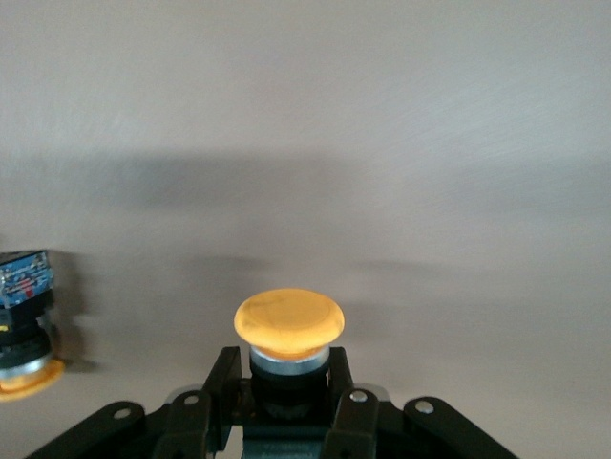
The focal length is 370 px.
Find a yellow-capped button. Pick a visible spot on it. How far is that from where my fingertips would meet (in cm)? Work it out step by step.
Where the fingertips would meet: at (283, 365), depth ≈ 16.4 cm
Yellow-capped button: at (289, 322), depth ≈ 12.7 cm
Ahead = object depth − fingertip depth = 12.7 − 16.4 = -3.7 cm
Right of the fingertips ≈ 0.5 cm
Down from the fingertips ≈ -2.8 cm
Distance = √(ahead² + right² + down²) = √((-3.7)² + 0.5² + (-2.8)²) = 4.7 cm
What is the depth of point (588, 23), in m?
0.179
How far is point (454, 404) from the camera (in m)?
0.225
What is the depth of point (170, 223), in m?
0.211
